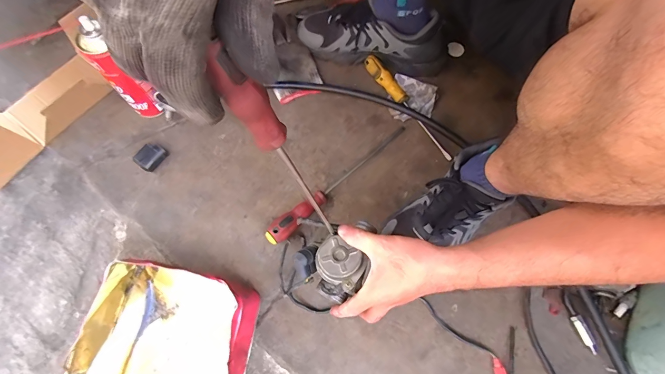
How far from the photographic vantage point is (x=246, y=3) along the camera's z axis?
0.453 feet

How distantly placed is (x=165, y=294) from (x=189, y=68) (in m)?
0.463

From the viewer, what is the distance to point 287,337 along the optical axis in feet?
1.547

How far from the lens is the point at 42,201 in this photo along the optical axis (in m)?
0.569

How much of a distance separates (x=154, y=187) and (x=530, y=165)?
0.542m

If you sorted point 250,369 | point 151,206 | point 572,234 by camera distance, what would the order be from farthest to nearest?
point 151,206 > point 250,369 > point 572,234

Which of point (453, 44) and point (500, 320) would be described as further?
point (453, 44)

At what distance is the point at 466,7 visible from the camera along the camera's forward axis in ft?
1.482

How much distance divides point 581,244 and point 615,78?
0.189m

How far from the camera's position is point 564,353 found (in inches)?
18.87

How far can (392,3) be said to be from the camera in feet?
1.748

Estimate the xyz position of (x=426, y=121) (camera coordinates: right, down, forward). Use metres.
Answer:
(0.175, -0.122, 0.608)

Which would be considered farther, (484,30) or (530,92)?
(484,30)

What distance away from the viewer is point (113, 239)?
53.7 centimetres

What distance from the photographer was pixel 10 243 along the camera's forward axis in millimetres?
551

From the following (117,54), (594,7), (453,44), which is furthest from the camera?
(453,44)

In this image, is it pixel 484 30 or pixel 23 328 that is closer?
pixel 484 30

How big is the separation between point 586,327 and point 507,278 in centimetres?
29.4

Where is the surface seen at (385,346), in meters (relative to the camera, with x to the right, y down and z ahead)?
(0.077, 0.231, 0.471)

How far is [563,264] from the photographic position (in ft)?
0.943

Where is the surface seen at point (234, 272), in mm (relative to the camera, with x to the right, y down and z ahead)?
(-150, 131, 501)

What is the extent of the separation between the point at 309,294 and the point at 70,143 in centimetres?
49.9

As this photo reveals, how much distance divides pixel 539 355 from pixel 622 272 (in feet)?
0.916
